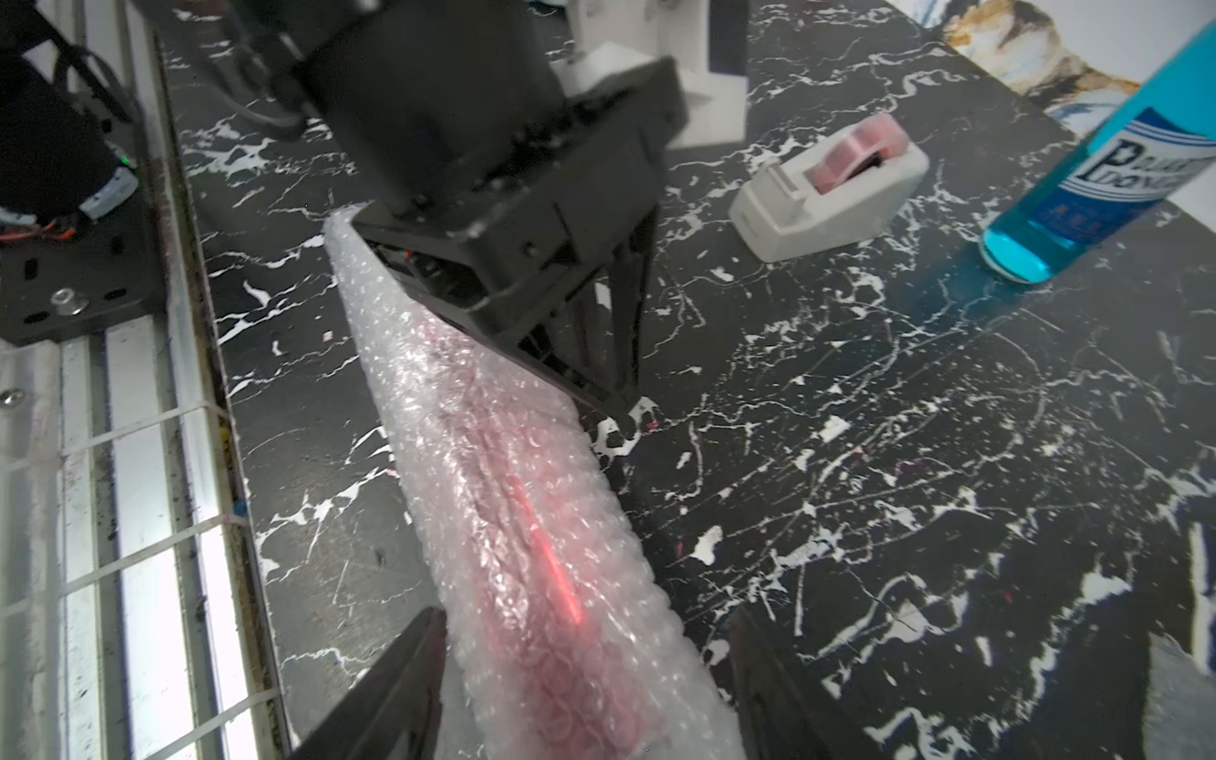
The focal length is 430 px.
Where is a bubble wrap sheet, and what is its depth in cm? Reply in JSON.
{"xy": [589, 679], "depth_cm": 14.6}
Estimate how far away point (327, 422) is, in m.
0.218
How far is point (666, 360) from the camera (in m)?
0.252
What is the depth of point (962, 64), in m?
0.435
